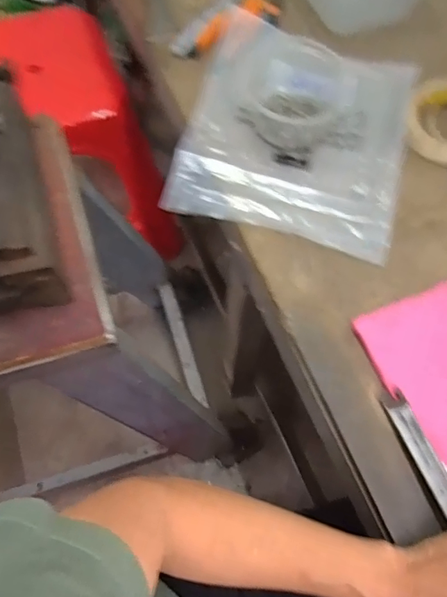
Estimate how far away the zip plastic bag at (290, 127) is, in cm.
52.6
